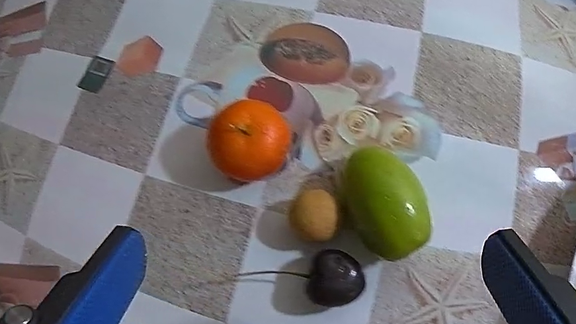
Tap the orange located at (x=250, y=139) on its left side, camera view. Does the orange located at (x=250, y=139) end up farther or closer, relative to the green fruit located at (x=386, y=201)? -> Closer
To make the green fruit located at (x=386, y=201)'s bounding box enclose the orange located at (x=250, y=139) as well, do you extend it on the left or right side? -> Left
